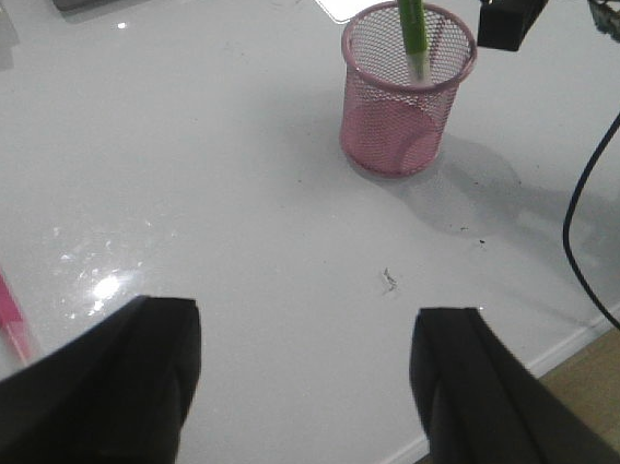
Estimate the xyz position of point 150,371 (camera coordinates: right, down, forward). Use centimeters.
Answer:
(-2.6, 2.3, 8.9)

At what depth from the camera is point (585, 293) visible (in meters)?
0.37

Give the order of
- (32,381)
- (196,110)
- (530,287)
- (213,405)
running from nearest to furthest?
(32,381), (213,405), (530,287), (196,110)

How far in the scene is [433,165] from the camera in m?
0.42

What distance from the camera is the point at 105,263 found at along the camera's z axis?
380mm

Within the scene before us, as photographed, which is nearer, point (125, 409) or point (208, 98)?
point (125, 409)

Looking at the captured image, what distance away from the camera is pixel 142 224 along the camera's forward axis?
0.40 meters

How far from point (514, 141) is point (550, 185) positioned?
4.8 centimetres

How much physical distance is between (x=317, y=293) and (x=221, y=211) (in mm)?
98

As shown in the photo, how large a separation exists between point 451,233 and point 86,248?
0.863 feet

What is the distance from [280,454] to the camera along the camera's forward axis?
318 millimetres

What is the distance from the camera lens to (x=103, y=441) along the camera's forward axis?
75 mm

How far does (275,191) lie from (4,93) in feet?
0.84

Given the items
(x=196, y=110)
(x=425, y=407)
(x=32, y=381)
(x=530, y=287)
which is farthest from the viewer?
(x=196, y=110)

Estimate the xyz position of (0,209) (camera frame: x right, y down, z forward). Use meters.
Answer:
(-0.230, -0.017, 0.403)

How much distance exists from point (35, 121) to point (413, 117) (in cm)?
31.2

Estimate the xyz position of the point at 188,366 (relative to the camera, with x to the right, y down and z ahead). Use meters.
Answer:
(-0.024, 0.026, 0.106)

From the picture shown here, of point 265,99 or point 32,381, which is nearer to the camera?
point 32,381

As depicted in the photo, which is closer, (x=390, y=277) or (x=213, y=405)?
(x=213, y=405)

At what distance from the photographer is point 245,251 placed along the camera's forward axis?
38.6cm

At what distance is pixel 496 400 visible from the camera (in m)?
0.08

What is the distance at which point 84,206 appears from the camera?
0.41 m

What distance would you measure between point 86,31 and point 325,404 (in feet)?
1.33
